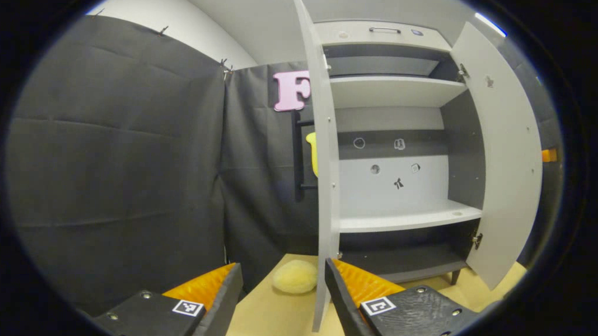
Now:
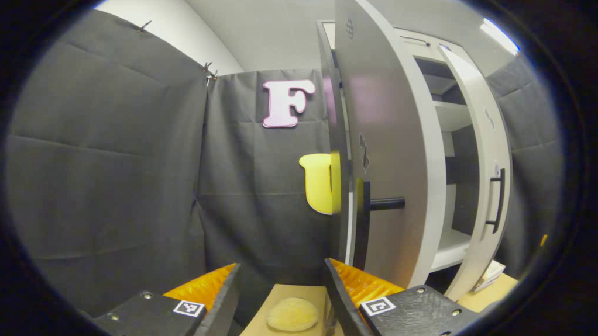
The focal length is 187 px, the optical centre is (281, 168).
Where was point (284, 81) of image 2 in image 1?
[291, 72]
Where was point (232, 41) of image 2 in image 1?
[241, 34]
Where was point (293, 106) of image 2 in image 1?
[300, 92]
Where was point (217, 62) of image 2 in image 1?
[232, 58]
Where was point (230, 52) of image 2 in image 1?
[243, 48]
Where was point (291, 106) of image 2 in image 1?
[298, 92]
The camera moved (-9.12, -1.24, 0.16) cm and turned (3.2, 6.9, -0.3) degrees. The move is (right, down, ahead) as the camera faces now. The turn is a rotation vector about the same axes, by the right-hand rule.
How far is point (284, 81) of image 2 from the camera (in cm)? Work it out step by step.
In image 1: (291, 72)
Lens distortion: too large to triangulate
Depth by eye ≈ 105.5 cm
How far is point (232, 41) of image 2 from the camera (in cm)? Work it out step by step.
In image 1: (241, 34)
Lens distortion: too large to triangulate
Depth by eye ≈ 206.6 cm
